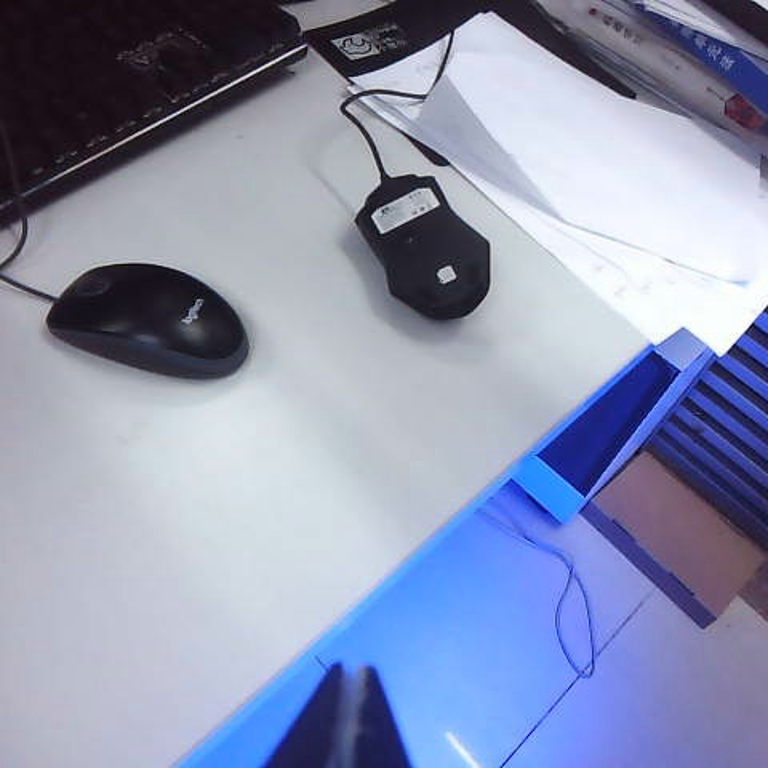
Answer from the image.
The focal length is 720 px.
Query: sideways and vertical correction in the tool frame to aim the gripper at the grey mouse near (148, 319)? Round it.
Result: 14 cm left / 8 cm down.
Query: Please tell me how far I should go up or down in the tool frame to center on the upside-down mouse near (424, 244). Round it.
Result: 7 cm down.
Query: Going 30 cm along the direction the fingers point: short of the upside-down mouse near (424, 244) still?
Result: Yes.
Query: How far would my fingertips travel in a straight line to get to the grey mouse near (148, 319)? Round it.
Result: 34 cm.
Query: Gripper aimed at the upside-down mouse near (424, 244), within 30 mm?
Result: No.
